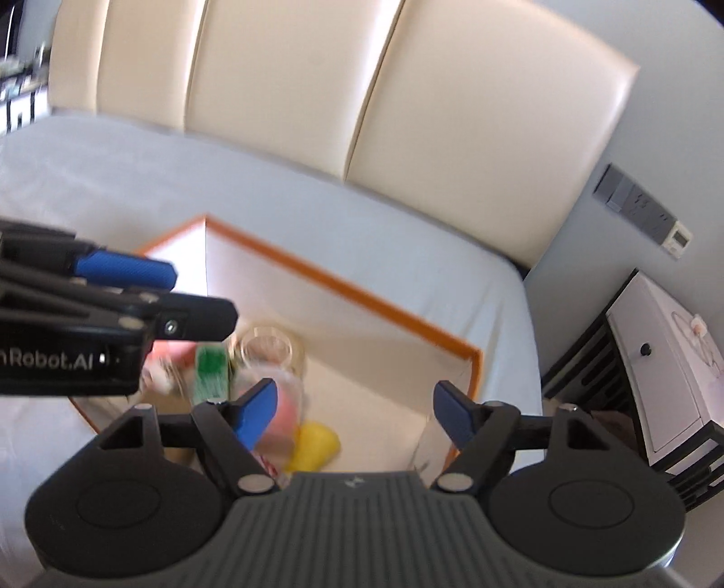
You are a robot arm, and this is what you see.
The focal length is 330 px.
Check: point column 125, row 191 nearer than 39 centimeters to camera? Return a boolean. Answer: false
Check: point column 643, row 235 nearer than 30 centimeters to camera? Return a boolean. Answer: false
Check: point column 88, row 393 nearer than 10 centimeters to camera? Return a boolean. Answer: true
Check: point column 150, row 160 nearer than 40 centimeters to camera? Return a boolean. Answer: false
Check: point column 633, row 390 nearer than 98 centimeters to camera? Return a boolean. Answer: true
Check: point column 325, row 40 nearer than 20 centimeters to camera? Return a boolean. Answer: false
